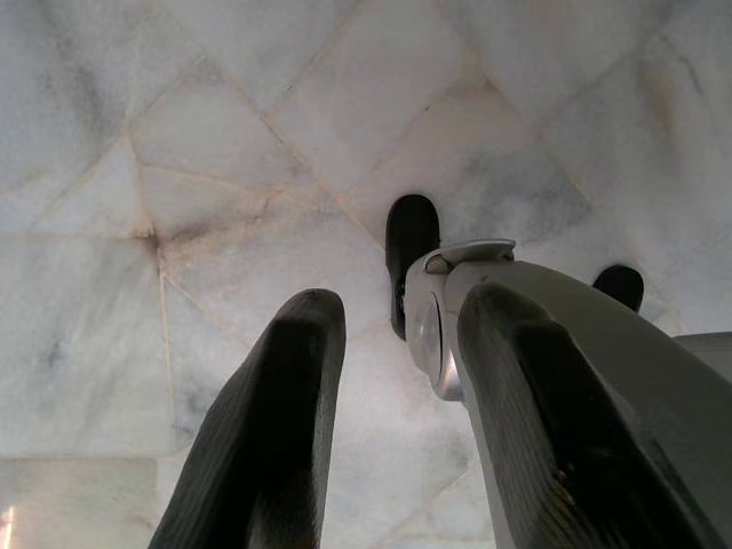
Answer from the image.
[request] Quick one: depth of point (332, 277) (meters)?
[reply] Estimated at 0.64 m.
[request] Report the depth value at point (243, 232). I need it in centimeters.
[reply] It's roughly 63 cm from the lens.
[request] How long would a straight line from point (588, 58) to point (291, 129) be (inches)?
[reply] Best guess: 16 in.
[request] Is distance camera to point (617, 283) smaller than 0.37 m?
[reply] No.
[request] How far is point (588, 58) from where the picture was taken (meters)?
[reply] Around 0.62 m.
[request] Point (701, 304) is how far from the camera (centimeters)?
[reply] Maybe 65 cm.
